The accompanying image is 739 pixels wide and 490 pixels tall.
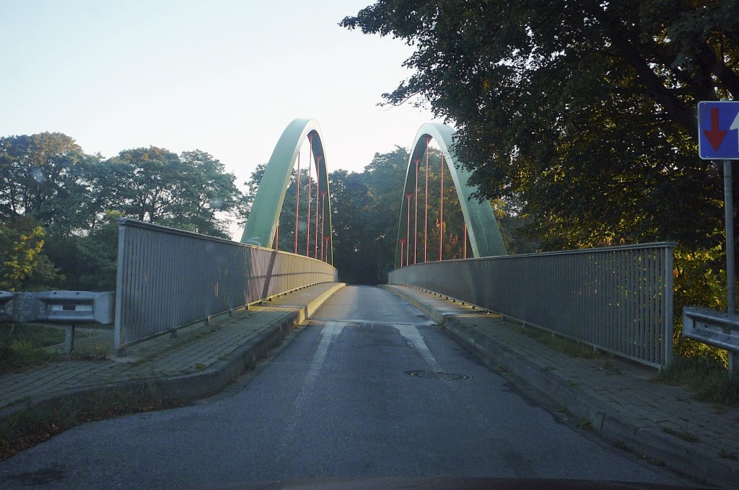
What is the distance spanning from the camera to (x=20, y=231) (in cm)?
4062

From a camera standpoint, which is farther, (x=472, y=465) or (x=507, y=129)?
(x=507, y=129)

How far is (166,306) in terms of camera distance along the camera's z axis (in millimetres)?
7773

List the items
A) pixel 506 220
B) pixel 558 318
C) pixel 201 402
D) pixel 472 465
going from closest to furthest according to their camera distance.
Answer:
pixel 472 465
pixel 201 402
pixel 558 318
pixel 506 220

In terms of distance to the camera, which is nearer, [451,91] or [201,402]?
[201,402]

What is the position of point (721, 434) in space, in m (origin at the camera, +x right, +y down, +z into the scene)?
(2.37, 1.28, 4.21)

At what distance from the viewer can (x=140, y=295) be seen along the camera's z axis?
22.3 feet

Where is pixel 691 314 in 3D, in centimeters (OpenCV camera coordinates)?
(329, 71, 641)

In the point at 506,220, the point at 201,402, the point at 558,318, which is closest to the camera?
the point at 201,402

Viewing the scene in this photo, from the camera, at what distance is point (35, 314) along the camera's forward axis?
20.8ft

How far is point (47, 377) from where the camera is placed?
211 inches

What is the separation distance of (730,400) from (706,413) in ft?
1.43

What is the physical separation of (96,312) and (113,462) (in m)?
3.02

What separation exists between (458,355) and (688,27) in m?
5.09

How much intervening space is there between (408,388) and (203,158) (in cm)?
5531

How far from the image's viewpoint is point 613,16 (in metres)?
8.73

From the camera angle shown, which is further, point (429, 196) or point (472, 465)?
point (429, 196)

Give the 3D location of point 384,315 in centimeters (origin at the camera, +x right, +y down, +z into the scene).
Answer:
(39, 187, 1666)

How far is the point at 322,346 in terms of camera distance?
31.4 ft

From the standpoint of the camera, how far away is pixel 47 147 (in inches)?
2151

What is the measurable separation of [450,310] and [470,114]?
6.35 meters

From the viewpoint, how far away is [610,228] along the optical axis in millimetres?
11945

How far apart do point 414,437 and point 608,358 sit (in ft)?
13.0
